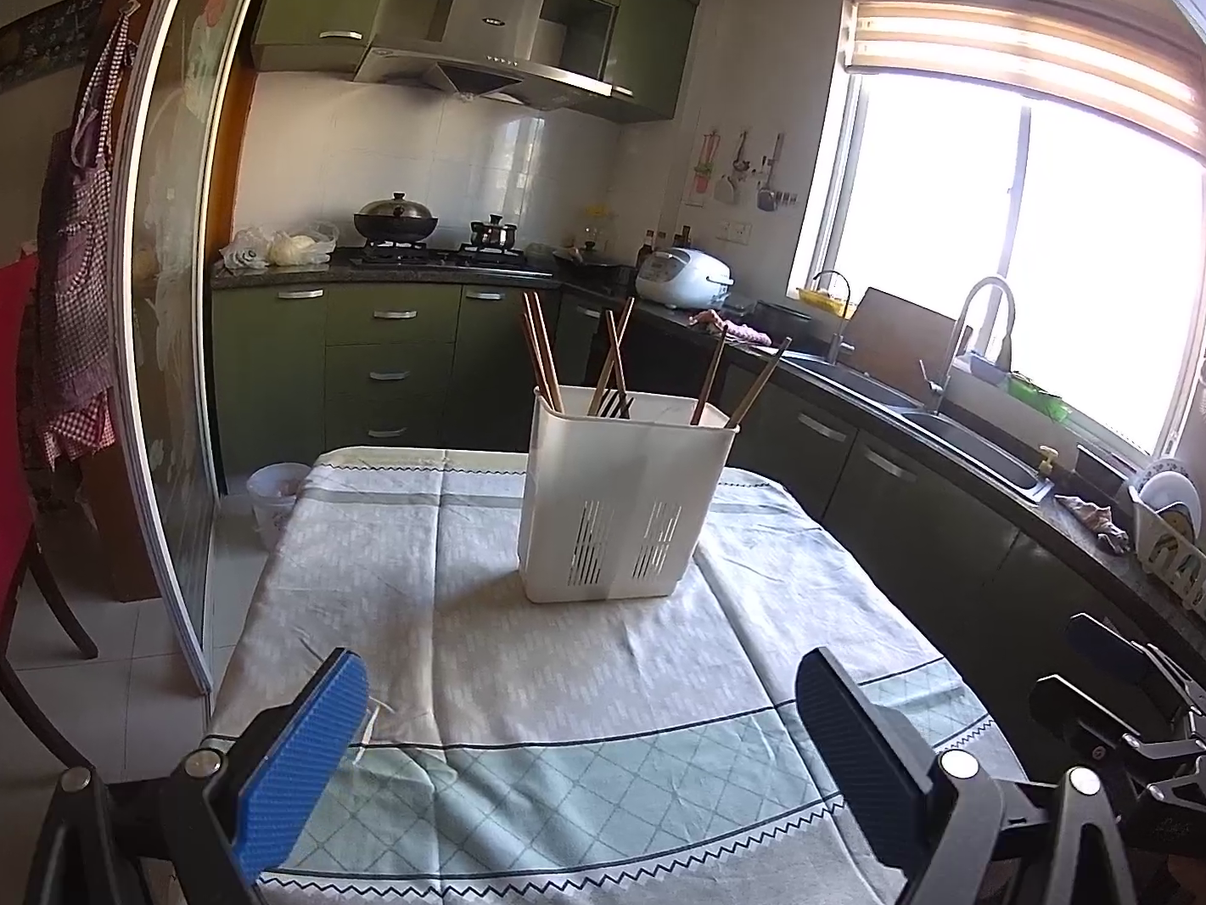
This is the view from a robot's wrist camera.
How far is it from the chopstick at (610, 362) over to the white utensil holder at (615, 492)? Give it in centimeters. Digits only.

9.7

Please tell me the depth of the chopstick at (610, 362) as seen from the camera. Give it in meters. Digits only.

0.373

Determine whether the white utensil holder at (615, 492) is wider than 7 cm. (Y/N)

Y

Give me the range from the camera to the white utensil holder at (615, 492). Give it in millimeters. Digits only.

362

